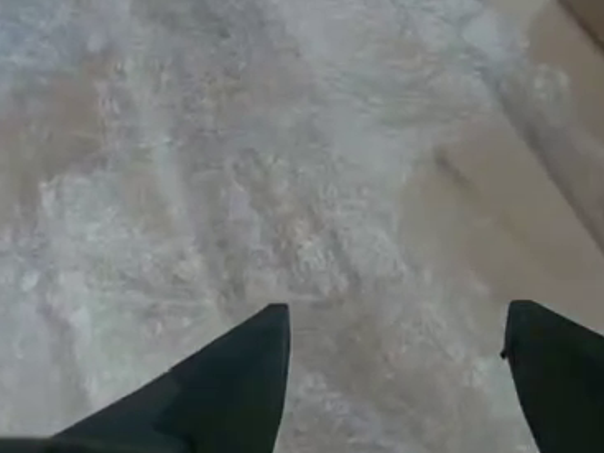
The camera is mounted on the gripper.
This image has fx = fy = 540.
how far apart the point at (221, 425) and the point at (107, 297)
A. 15.1 cm
B. 44.3 cm
C. 31.0 cm
D. 21.6 cm
Answer:
A.
Check whether the point at (234, 183) lies at a greater depth than the point at (107, 297).
A. No
B. Yes
Answer:
B.
Let me know the depth of the point at (147, 364).
A. 9.0 cm
B. 19.3 cm
Answer:
B.
What distance separates the point at (580, 350) from the point at (234, 183)?
A. 17.9 cm
B. 49.5 cm
C. 35.3 cm
D. 25.1 cm
Answer:
A.
How far would I have to move to get from the point at (341, 310) to the point at (497, 213) in a straight line?
A. 9.4 cm
B. 18.1 cm
C. 34.8 cm
Answer:
A.
Depth comparison between the point at (497, 213) and the point at (341, 310): which is farther?
A. the point at (341, 310)
B. the point at (497, 213)
Answer:
B.
distance camera the point at (221, 425)
A. 4.6 cm
B. 6.5 cm
Answer:
B.
